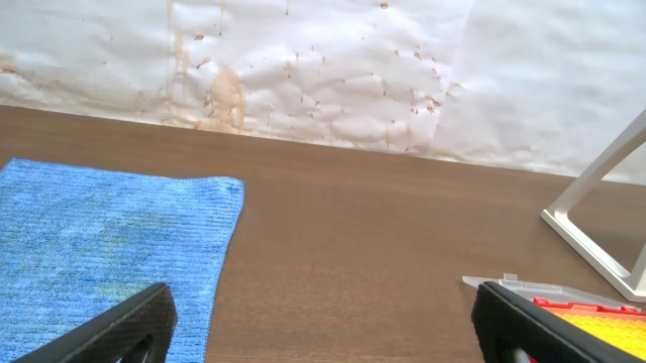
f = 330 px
1. Check whether the distance from the camera to pixel (631, 208) is below 0.3 m. Write 1 for yes and 0 for no.
0
2. depth from camera for pixel (483, 219)
[metres] Leave out the unit.
0.471
3. which of pixel (51, 283) and pixel (124, 226) does the camera see from farther away
pixel (124, 226)
4. Give the 3D distance separating pixel (483, 219) and pixel (51, 283). [metres] Leave out the unit.
0.506
5. Q: distance between pixel (354, 327) and pixel (517, 271) (metres)? Leave out the unit.
0.227
6. Is the gap between the camera and pixel (32, 206) smaller than 0.62 m? Write 1 for yes and 0 for no.
1
7. Tell me the distance between the camera and pixel (354, 327). [metres] Leave out the unit.
0.285
